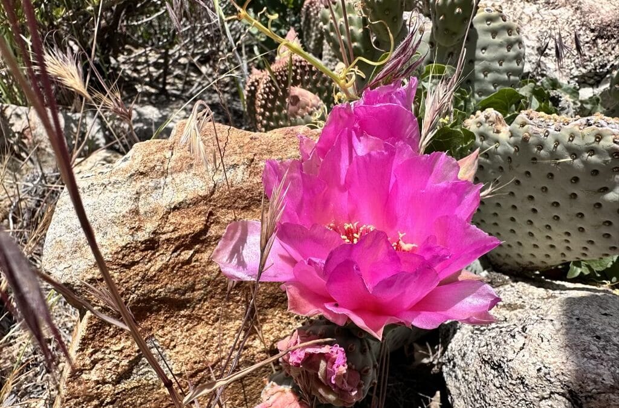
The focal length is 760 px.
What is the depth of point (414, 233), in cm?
25.0
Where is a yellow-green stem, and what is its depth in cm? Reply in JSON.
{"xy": [299, 52], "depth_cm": 28.0}
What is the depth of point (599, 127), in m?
0.31
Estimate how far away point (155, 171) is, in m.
0.32
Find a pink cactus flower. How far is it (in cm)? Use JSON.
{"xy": [370, 225], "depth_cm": 25.7}
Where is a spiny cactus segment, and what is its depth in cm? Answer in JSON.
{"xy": [286, 94], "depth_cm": 39.5}
